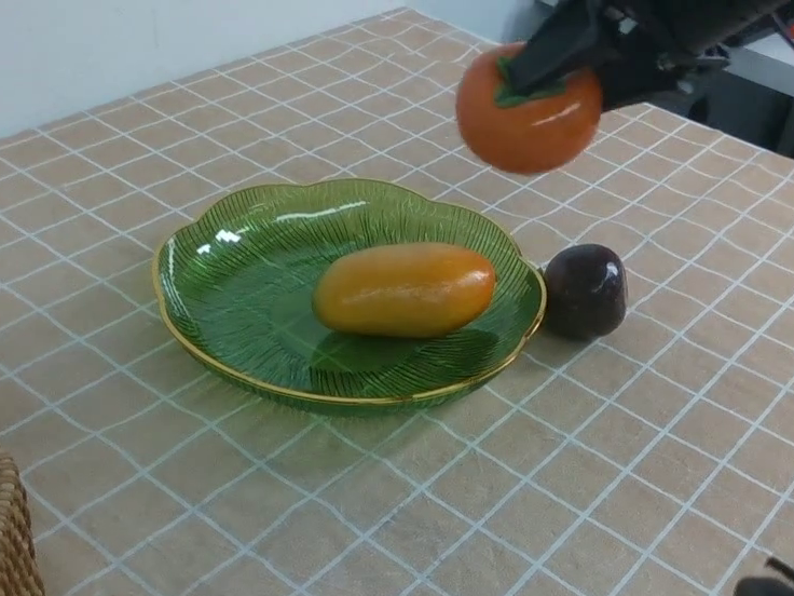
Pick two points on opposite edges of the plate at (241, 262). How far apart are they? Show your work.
Physical size ~ 24.7 cm
Edge pixels: (160, 311), (543, 280)
Size in pixels = sqrt((543 - 160)**2 + (311 - 280)**2) = 384 px
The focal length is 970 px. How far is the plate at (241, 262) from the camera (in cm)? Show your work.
Distance = focal length * physical size / size in pixels = 970 * 24.7 / 384 = 62.4 cm
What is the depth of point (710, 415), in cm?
64.1
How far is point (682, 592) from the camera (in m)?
0.52
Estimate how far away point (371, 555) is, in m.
0.52
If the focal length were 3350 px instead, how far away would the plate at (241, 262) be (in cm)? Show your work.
Distance = focal length * physical size / size in pixels = 3350 * 24.7 / 384 = 215.5 cm
